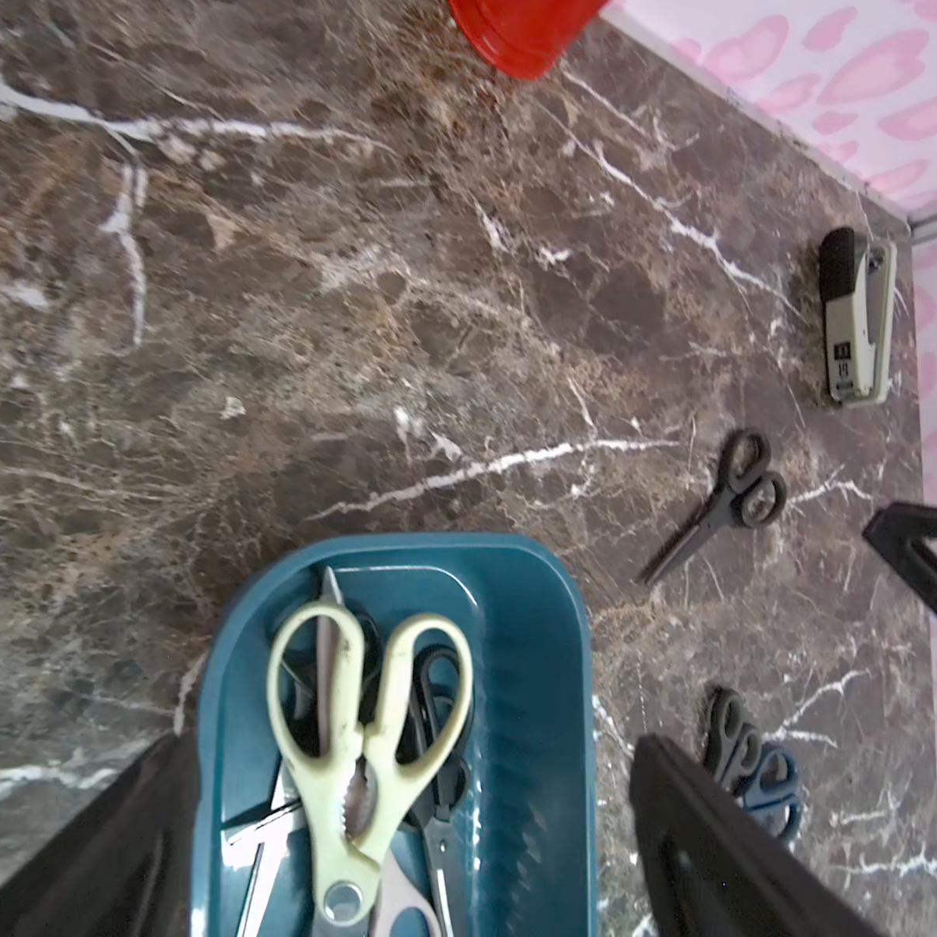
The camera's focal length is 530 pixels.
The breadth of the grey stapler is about 58 mm.
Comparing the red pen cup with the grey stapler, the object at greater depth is the grey stapler.
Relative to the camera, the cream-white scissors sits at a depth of 213 mm.
